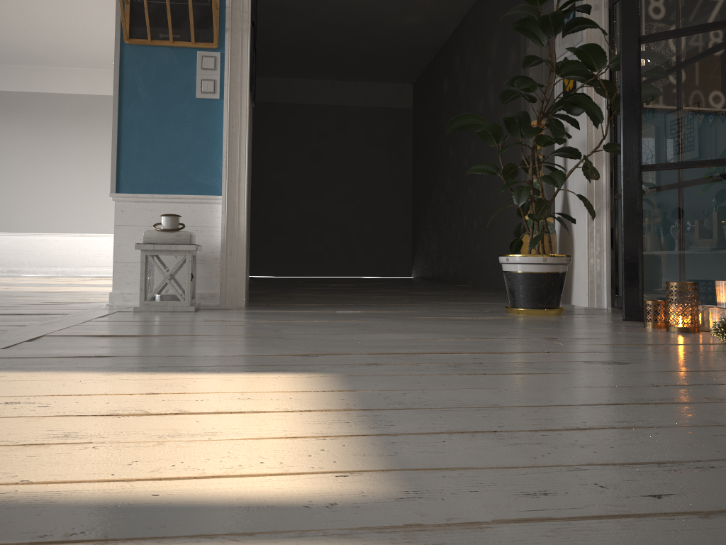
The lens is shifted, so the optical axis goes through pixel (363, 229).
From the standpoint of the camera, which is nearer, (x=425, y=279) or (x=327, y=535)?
(x=327, y=535)

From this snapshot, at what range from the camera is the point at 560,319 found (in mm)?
2843

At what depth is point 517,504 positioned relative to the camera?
67cm

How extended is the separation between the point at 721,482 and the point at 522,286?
2.36 metres

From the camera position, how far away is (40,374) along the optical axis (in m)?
1.37

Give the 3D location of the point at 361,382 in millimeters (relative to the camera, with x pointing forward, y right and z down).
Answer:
(1311, -4, 320)

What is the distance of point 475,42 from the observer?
6.62m

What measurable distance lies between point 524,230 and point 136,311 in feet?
6.71

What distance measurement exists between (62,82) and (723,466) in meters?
9.88

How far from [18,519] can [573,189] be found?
143 inches

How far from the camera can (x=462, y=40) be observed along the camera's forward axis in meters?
7.09

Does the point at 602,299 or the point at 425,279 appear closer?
the point at 602,299

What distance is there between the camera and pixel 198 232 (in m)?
3.38

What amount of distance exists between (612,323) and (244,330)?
1.54 metres

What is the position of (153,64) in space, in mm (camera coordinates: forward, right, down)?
(3387, -1131, -888)

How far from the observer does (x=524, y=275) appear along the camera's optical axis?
10.0ft

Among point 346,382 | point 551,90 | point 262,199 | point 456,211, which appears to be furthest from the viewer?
point 262,199

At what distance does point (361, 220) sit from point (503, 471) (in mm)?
8811

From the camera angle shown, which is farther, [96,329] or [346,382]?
[96,329]

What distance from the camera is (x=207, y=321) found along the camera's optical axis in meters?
2.58

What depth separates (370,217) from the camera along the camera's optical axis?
9.58 metres

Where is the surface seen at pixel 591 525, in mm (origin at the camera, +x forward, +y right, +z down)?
(615, 224, 290)

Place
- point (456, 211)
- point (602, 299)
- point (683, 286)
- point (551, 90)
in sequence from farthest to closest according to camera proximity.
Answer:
point (456, 211), point (602, 299), point (551, 90), point (683, 286)
